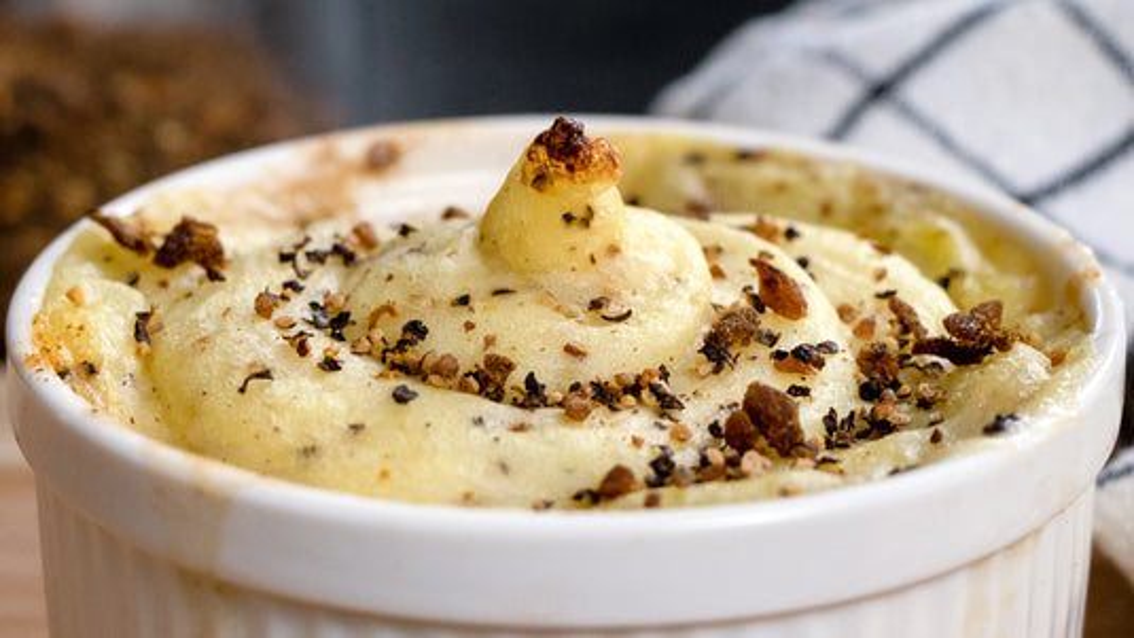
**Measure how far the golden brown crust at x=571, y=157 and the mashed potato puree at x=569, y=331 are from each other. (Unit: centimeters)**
Roughly 1.5 cm in a straight line.

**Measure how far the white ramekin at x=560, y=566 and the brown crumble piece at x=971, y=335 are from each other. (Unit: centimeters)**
Roughly 5.0 cm in a straight line.

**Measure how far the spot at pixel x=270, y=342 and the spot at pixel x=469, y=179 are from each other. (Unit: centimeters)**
Roughly 6.6 cm in a straight line.

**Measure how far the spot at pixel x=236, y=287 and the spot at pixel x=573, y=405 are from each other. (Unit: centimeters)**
Roughly 4.0 cm in a straight line.

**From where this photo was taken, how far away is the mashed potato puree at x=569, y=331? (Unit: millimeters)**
About 207 mm from the camera.

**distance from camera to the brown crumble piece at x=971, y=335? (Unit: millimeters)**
Depth: 208 mm.

